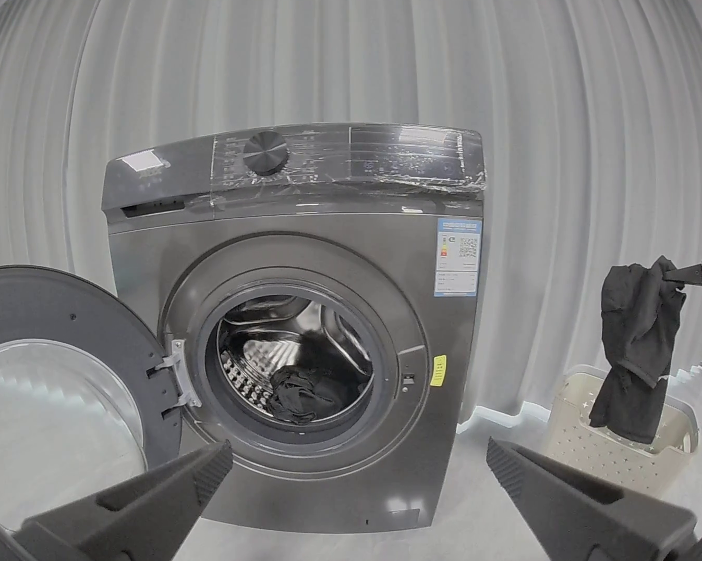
The distance from the camera to the surface at (413, 449) is 17.0 in.
The surface at (274, 271) is at a depth of 15.0 in.
The distance between the lens and the dark garment at (307, 395) is 20.8 in.
The distance from the camera to the surface at (584, 316) is 31.4 in.
In this image, the surface at (581, 342) is behind the surface at (143, 205) by roughly 18.6 in.
The distance between the lens and the surface at (234, 84) is 28.1 in.
The camera is separated from the surface at (399, 397) by 16.4 in.
